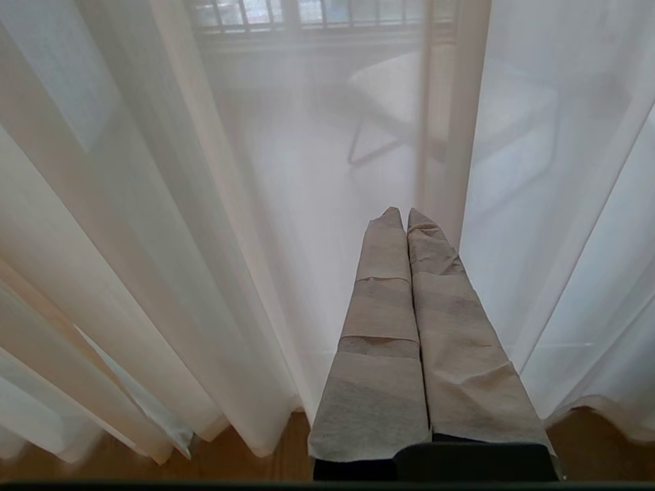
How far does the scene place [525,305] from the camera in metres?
0.706

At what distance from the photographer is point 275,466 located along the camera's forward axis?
3.539 ft

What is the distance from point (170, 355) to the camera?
33.32 inches

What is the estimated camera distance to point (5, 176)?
53.3 cm

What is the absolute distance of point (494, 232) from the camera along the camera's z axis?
0.603m

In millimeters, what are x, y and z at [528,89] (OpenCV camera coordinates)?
(215, -167, 457)

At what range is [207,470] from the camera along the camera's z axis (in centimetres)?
109.2

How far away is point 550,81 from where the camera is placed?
0.449m

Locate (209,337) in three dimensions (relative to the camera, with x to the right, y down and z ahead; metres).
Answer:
(-0.207, 0.165, 0.811)

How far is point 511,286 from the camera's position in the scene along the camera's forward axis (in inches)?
26.67

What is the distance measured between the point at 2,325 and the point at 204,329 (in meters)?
0.278

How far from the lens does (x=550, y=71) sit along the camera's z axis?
441 mm

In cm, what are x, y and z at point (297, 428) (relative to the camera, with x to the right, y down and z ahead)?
(-7.2, 46.3, 112.3)
